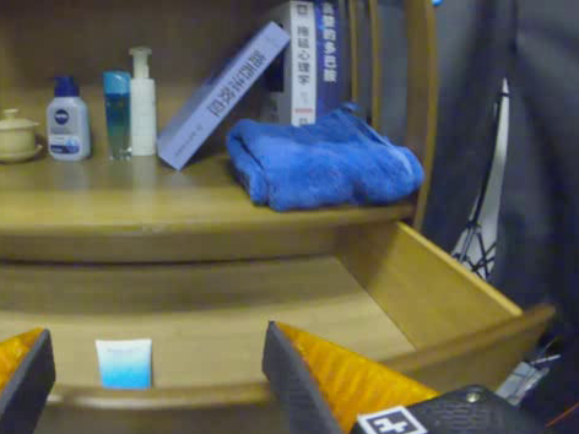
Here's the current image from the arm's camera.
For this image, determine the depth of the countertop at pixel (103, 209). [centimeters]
~32.9 cm.
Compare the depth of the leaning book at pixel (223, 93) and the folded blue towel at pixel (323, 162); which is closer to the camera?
The folded blue towel.
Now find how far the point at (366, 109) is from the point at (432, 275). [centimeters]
~24.4 cm.
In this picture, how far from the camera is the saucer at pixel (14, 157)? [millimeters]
~457 mm.
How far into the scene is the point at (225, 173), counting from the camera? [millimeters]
~492 mm.
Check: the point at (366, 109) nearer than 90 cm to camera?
Yes.
